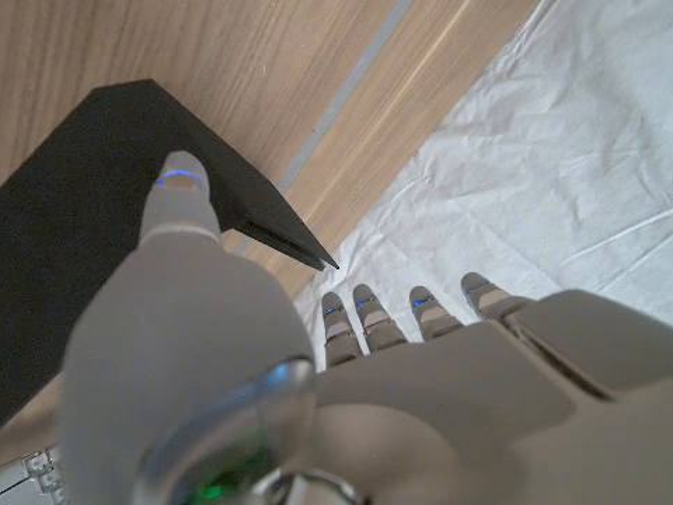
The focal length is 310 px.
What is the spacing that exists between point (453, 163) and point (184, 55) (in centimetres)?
44.6

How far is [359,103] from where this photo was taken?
1.211 feet

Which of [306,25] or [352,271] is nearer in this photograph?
[306,25]

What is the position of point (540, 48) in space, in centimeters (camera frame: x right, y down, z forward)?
(29.6, -27.4, 49.3)

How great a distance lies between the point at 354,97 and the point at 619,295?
417mm

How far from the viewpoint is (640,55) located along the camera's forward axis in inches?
17.47

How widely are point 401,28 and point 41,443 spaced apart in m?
0.654

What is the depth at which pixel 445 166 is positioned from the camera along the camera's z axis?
546 millimetres

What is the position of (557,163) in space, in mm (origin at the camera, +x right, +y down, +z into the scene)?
(314, -116, 476)

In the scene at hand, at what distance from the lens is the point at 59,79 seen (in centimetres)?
16.9

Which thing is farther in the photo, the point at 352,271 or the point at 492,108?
the point at 352,271

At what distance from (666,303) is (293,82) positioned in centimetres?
50.6

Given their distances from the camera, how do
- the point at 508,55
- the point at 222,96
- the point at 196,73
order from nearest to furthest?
1. the point at 196,73
2. the point at 222,96
3. the point at 508,55

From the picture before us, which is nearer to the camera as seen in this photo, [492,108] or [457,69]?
[457,69]

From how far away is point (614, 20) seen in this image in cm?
45.8

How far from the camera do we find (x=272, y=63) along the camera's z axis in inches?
10.14

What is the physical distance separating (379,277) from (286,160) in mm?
312

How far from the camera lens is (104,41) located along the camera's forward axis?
17.3 cm

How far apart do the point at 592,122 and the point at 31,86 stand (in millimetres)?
600

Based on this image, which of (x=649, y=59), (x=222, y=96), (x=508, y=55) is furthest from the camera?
(x=508, y=55)

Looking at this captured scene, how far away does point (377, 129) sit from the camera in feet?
1.424

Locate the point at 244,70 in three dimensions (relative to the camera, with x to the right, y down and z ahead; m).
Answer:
(-0.073, -0.130, 0.244)

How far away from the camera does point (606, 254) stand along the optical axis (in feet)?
1.456
